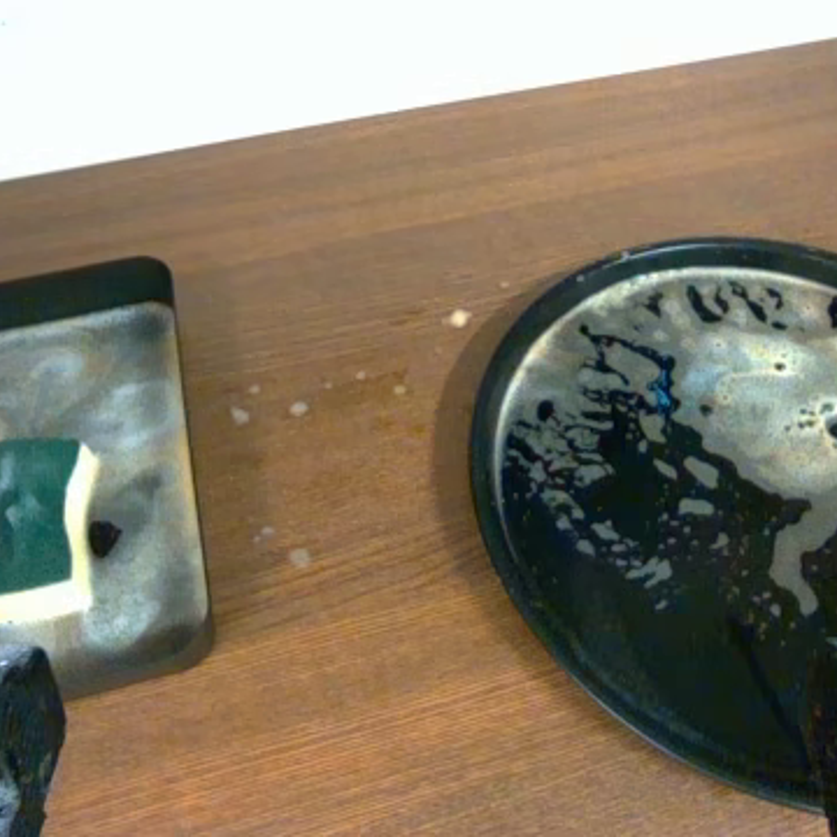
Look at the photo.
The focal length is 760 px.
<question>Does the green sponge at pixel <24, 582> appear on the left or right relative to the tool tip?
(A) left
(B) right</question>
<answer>(A)</answer>
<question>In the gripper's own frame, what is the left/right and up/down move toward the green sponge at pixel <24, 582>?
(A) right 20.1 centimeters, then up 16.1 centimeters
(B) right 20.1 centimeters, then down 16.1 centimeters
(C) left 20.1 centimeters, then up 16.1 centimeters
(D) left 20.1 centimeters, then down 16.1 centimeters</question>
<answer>(D)</answer>
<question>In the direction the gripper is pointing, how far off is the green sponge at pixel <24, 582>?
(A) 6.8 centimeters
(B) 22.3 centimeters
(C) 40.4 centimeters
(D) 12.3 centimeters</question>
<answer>(B)</answer>
